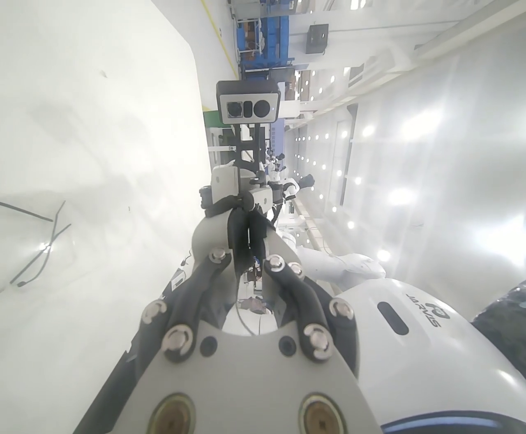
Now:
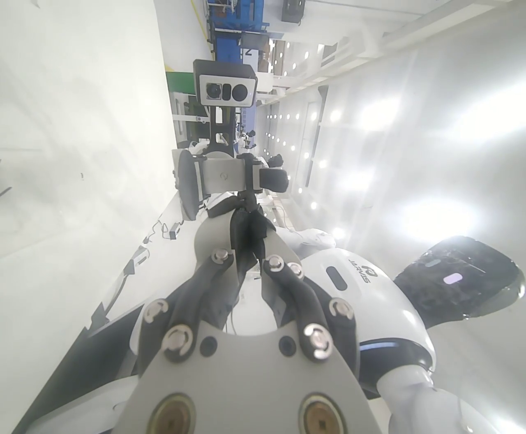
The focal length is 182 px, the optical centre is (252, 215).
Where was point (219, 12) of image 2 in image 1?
[248, 57]
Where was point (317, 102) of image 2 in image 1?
[346, 120]
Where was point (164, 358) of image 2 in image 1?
on the gripper
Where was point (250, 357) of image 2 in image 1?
on the gripper
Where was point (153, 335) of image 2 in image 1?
on the gripper
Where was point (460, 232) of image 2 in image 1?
out of view
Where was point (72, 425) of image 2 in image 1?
out of view
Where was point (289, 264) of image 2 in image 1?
on the gripper
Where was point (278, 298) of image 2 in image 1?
on the gripper
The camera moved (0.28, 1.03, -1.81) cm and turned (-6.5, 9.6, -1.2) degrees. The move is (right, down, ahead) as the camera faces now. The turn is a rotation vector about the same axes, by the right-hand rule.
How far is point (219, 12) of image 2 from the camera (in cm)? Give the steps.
Same point in image 1: (248, 57)
Lens distortion: small
Without the rotation = (248, 57) rotated by (6.5, -9.6, 1.2) degrees = (219, 13)
Disparity in y = 13 - 12 = 1 px, too small to triangulate
Depth by eye ≈ 384.2 cm
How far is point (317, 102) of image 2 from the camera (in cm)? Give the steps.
Same point in image 1: (346, 120)
Lens distortion: small
Without the rotation = (346, 120) rotated by (6.5, -9.6, 1.2) degrees = (317, 102)
Disparity in x = 317 - 317 = 0 px, too small to triangulate
Depth by eye ≈ 538.0 cm
